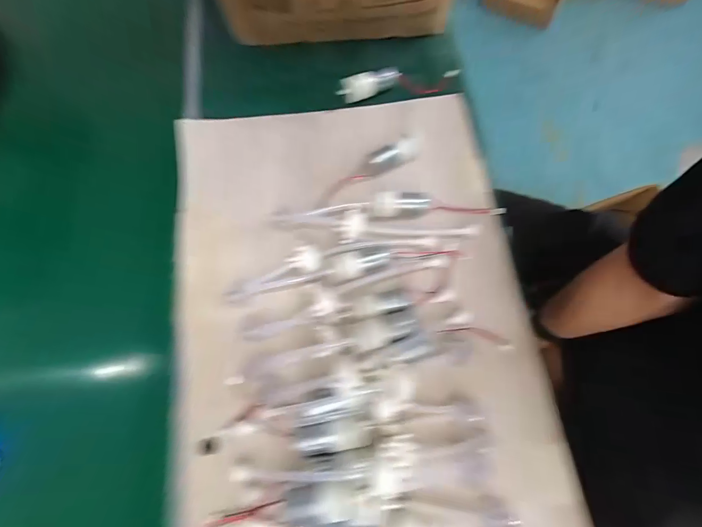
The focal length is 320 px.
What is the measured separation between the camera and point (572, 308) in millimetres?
423

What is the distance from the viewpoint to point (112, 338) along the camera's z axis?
0.617 meters

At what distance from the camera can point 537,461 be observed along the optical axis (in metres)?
0.278

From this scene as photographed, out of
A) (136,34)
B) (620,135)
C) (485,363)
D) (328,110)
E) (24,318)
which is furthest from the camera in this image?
(620,135)

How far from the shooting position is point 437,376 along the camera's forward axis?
28.6 centimetres

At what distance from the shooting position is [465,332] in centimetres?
29.8

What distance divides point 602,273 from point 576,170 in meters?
1.188

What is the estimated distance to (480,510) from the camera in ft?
0.848

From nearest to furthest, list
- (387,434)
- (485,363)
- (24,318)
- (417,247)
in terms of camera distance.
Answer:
(387,434) < (485,363) < (417,247) < (24,318)

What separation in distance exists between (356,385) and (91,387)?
1.876ft

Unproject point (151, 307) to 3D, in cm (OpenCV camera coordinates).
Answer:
(-41.3, 9.1, 65.9)

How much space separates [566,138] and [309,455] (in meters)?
1.488

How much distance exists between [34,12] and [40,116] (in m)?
0.243

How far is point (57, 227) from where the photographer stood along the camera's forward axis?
59.1cm

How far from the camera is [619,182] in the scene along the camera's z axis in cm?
127.4

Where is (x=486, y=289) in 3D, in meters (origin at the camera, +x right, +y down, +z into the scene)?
(0.137, 0.026, 0.321)

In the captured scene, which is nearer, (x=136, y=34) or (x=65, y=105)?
(x=65, y=105)

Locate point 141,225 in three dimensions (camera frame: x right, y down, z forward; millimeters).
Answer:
(-423, -76, 643)

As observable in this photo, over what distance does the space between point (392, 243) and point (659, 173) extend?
1482mm

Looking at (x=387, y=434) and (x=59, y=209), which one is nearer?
(x=387, y=434)

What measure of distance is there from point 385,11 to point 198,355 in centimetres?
41.8

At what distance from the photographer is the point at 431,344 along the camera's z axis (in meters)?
0.291
